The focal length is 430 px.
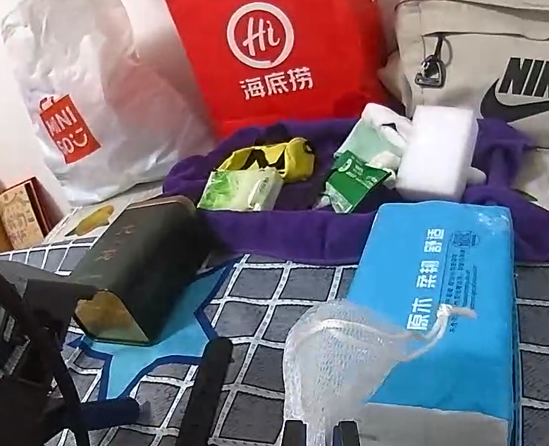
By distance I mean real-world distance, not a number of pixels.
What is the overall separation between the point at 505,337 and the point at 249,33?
1.464ft

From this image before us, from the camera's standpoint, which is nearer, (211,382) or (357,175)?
(211,382)

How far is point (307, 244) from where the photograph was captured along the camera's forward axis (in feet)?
1.093

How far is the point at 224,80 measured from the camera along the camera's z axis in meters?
0.541

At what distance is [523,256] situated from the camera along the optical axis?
0.264m

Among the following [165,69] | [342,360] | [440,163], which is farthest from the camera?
[165,69]

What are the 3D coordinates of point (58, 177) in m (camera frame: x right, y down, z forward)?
(-0.335, -0.086, 0.619)

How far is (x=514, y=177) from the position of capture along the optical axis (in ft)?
1.127

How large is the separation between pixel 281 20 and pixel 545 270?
0.380 meters

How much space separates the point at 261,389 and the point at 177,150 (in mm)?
409

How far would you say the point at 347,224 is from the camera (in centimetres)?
31.3

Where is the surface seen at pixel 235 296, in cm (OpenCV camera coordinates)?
(-3.0, 5.6, 33.1)

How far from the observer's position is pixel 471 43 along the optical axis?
403 millimetres

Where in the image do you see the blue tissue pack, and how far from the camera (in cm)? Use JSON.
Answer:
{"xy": [460, 368], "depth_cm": 15.8}

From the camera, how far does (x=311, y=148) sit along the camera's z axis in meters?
0.485

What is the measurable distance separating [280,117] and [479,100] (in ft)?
0.788

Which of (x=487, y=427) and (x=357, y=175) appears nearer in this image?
(x=487, y=427)

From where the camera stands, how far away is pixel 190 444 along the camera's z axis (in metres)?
0.220
